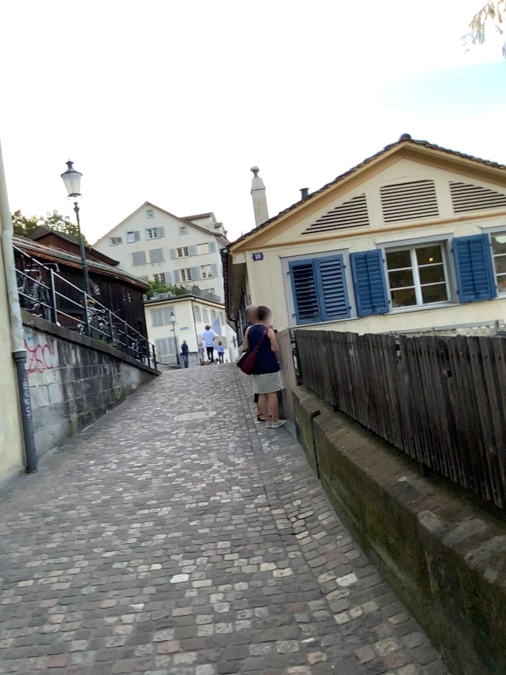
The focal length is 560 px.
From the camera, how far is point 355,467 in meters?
3.10

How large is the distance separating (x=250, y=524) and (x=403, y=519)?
5.56 ft

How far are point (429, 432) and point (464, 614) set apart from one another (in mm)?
734

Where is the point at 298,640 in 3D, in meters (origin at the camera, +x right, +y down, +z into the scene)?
(0.20, 1.38, 2.49)

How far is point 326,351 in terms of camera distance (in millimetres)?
4176

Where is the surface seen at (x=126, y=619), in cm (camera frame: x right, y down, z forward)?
(-63, 145, 280)

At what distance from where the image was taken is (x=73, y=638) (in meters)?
2.68

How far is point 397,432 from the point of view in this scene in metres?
2.86

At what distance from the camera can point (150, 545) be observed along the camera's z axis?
3.71m

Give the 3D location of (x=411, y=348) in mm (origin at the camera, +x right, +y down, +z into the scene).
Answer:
(696, 78, 2439)

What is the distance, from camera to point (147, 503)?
15.1 feet

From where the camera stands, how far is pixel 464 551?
1886 millimetres

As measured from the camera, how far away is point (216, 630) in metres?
2.63

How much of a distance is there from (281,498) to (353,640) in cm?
196

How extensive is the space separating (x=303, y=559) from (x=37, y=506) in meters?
2.66

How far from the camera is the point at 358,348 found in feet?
10.8
